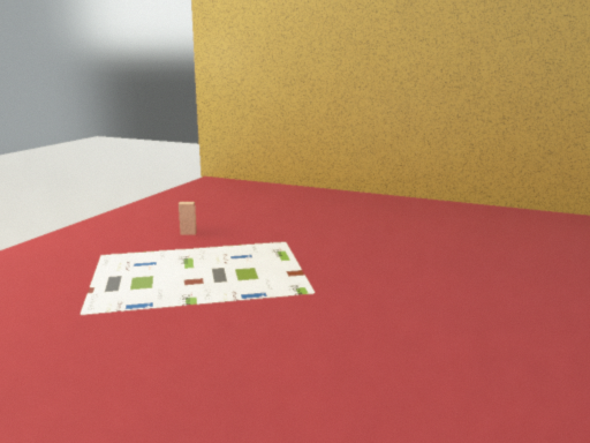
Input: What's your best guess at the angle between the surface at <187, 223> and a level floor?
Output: 90 degrees
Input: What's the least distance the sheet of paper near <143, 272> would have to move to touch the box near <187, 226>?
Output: 7 centimetres
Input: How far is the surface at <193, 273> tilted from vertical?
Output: 90 degrees
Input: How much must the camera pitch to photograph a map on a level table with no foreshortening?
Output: 73 degrees
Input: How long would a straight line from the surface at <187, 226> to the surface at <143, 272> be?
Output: 18 centimetres
